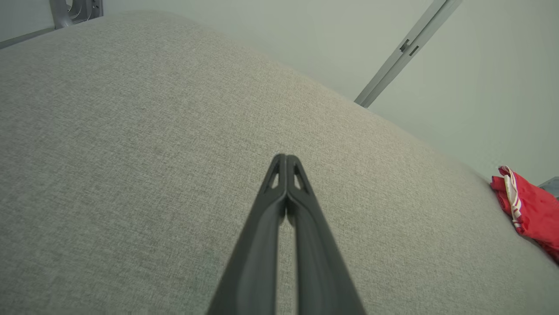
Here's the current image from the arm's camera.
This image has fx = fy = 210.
Taking depth into account, what's the distance between pixel x=136, y=173 and pixel x=354, y=12?
(a) 69.7cm
(b) 32.9cm

(a) 69.7cm

What depth does the camera see pixel x=130, y=278 at?
(a) 26.3cm
(b) 6.5cm
(c) 13.1cm
(d) 53.0cm

(c) 13.1cm

Depth reading at pixel x=152, y=208?
(a) 10.2cm
(b) 15.7cm
(c) 6.6cm

(b) 15.7cm

What distance is pixel x=368, y=127 from the camera at?
(a) 24.3cm
(b) 38.2cm
(c) 15.5cm

(b) 38.2cm

Find the distance between pixel x=340, y=168 and the camera.
(a) 26.7cm
(b) 12.5cm
(c) 5.8cm
(d) 57.3cm

(a) 26.7cm

